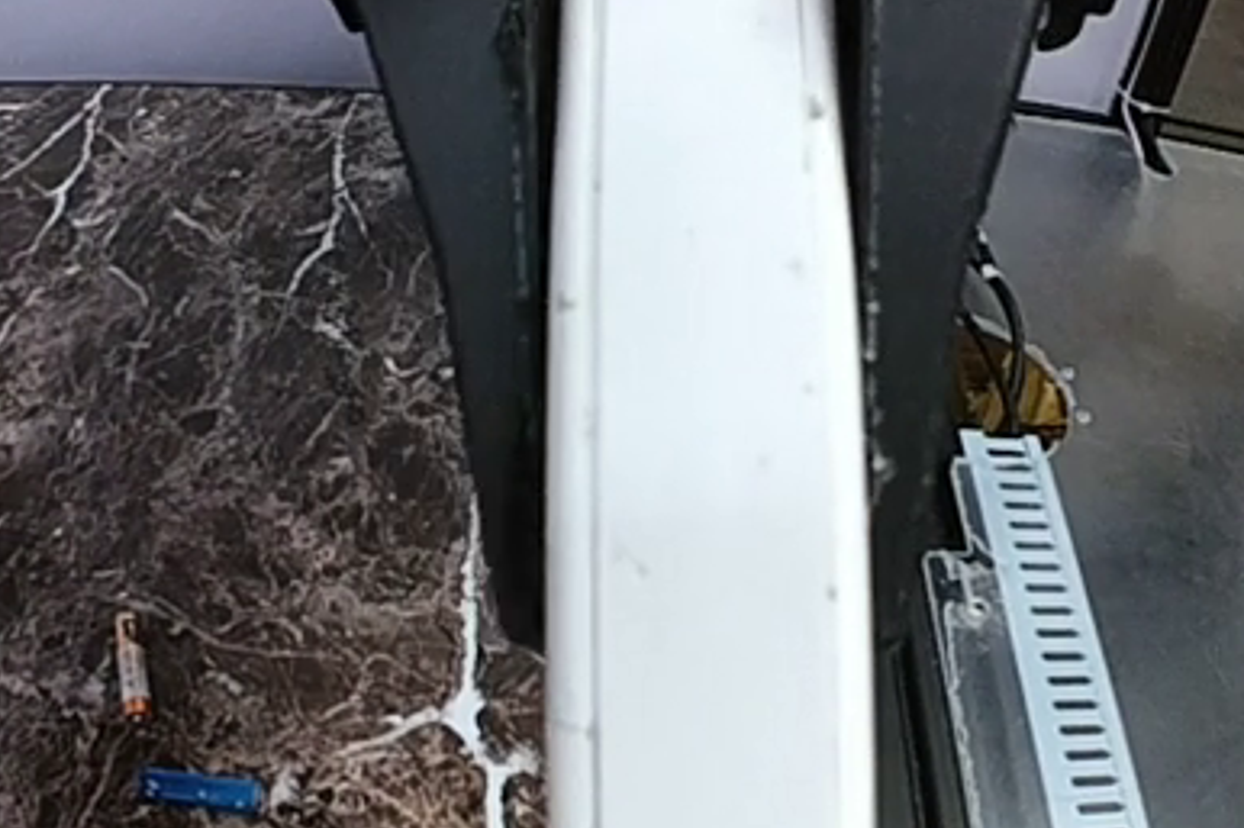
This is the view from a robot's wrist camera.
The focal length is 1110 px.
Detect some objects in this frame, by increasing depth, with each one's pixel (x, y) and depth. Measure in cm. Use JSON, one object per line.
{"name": "blue battery", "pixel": [156, 784], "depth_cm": 31.0}
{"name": "orange and black battery", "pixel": [133, 678], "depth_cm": 33.6}

